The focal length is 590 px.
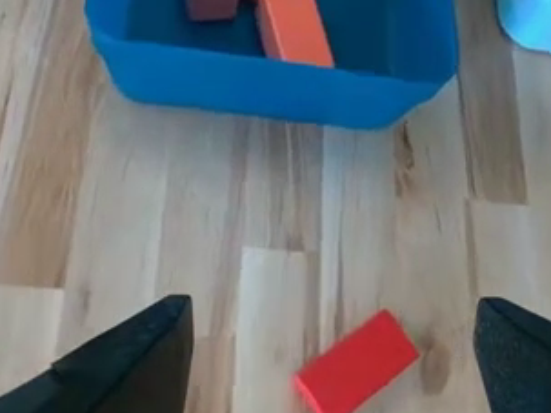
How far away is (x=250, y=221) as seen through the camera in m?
0.325

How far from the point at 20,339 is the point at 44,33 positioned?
0.172 metres

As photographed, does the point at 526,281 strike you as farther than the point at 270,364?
Yes

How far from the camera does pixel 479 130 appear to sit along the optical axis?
1.225ft

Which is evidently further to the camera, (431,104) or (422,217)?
(431,104)

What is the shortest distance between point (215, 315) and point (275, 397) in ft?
0.169

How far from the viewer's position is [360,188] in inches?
13.54

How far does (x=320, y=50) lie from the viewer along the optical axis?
335mm

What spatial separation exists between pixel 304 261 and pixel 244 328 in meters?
0.050

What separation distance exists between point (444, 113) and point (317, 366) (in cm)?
18.2

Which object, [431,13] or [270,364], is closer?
[270,364]

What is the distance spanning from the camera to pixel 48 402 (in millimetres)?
66

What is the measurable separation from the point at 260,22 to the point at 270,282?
156 millimetres

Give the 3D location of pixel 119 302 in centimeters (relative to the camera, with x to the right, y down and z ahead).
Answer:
(-7.9, 4.9, 29.8)

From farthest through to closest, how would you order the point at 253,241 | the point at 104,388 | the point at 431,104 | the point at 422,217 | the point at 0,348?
the point at 431,104, the point at 422,217, the point at 253,241, the point at 0,348, the point at 104,388

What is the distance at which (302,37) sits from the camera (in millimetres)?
335

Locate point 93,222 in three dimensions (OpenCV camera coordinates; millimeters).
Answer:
(-95, 9, 310)

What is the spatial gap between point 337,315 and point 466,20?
226mm

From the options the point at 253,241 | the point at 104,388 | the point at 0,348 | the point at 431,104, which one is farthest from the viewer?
the point at 431,104

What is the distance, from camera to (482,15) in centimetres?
40.6

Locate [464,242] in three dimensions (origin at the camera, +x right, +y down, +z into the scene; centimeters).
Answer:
(11.2, 2.2, 34.5)

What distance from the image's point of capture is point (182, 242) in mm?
315

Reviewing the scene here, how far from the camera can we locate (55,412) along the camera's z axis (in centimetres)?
6.4
